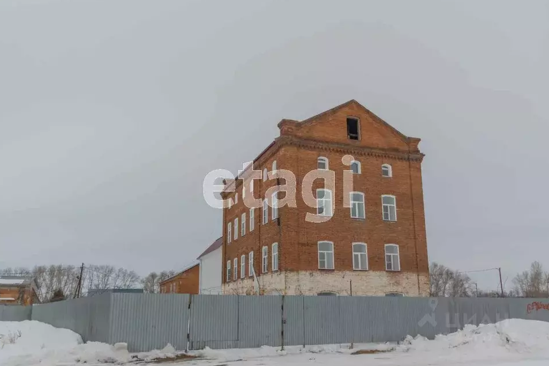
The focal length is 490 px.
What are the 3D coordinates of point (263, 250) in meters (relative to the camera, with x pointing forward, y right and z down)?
(31.82, -0.72, 4.36)

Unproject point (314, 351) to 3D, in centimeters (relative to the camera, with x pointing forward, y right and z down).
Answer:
(1912, 156, 655)

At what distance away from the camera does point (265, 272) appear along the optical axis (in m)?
30.6

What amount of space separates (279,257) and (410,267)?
8.44 metres

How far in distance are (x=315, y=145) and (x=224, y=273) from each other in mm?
16521

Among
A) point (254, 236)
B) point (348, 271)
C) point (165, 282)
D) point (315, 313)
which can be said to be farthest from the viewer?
point (165, 282)

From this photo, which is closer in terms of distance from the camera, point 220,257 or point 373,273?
point 373,273

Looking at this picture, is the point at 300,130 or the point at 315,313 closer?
the point at 315,313

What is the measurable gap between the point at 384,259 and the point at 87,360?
19013 mm

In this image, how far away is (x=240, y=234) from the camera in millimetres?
38212

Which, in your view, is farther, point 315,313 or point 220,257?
point 220,257

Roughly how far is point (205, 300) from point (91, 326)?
14.4ft

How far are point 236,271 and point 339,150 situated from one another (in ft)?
44.3

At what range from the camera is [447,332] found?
22607 millimetres

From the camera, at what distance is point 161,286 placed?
72395 mm

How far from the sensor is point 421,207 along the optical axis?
31.7 m

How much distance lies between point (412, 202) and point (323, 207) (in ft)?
20.8

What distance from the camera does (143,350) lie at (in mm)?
17131

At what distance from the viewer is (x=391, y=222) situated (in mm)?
30679

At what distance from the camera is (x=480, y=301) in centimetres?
2377

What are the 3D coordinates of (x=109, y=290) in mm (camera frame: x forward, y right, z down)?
(46789, -15623, 10199)

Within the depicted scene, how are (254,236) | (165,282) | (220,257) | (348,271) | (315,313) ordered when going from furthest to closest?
(165,282)
(220,257)
(254,236)
(348,271)
(315,313)

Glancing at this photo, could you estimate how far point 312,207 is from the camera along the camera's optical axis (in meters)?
29.1
